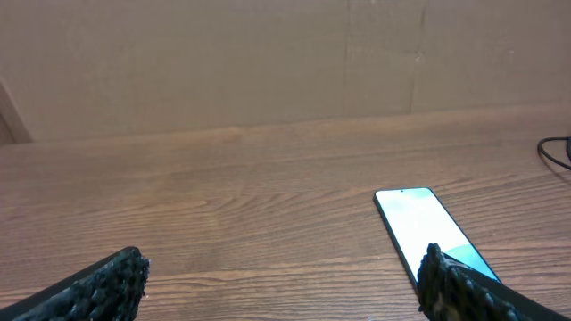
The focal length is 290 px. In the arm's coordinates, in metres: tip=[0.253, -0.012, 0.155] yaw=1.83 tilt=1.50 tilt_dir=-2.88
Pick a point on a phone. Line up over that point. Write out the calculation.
Phone: at (421, 224)
Going straight down, the gripper lands: below the image
Error right in the image ~ 0.145 m
Error up in the image ~ 0.181 m
Image right, in the arm's axes = (cos(yaw), sin(yaw)) = (cos(1.83), sin(1.83)) = (-0.256, 0.967)
Image up, in the arm's axes = (-sin(yaw), cos(yaw)) = (-0.967, -0.256)
Move = error right * image right + error up * image up = 0.145 * (-0.256, 0.967) + 0.181 * (-0.967, -0.256) = (-0.212, 0.094) m
Target = tip + move = (0.253, -0.012) + (-0.212, 0.094) = (0.041, 0.082) m
Length of the move = sqrt((-0.212)**2 + 0.094**2) = 0.232 m
Lined up already (within 0.02 m)? 0.232 >= 0.02, so no
